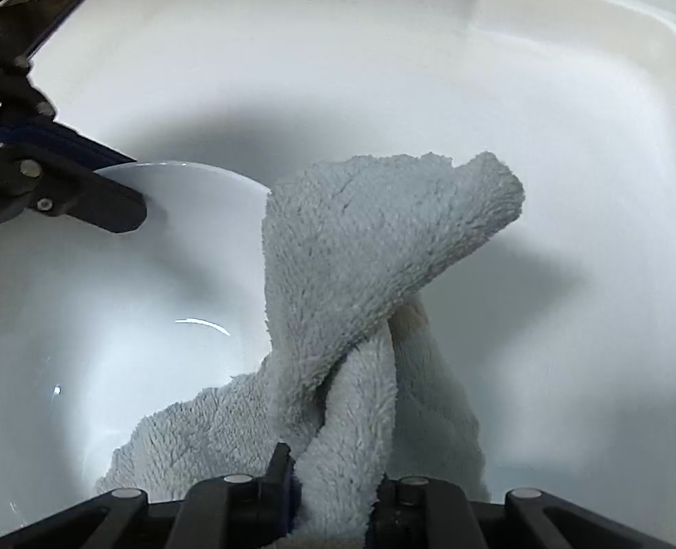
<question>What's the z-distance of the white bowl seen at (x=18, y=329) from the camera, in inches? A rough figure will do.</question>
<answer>6 inches</answer>
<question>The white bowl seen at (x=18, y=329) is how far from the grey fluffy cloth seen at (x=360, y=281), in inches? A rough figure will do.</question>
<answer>5 inches</answer>
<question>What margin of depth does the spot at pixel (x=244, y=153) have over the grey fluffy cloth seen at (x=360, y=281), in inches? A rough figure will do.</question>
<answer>6 inches</answer>
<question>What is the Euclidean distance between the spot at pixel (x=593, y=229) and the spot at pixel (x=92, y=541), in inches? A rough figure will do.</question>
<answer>10 inches</answer>
